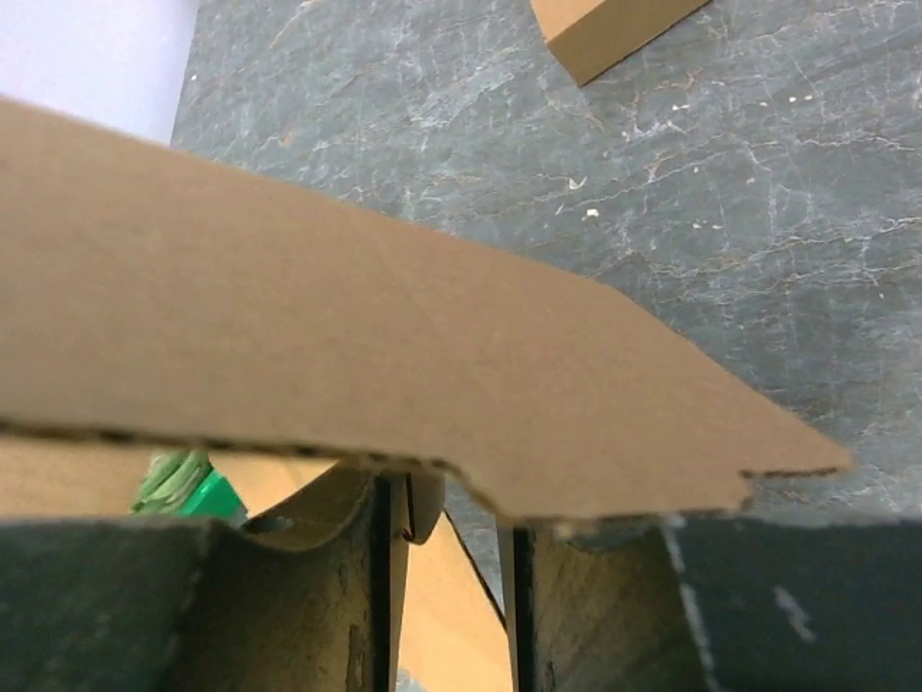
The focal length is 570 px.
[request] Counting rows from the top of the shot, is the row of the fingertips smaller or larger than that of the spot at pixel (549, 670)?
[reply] Smaller
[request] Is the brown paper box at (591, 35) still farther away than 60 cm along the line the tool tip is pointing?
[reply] No
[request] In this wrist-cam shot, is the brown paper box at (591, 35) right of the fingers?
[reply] Yes
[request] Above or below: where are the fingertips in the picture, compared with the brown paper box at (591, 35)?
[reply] Below
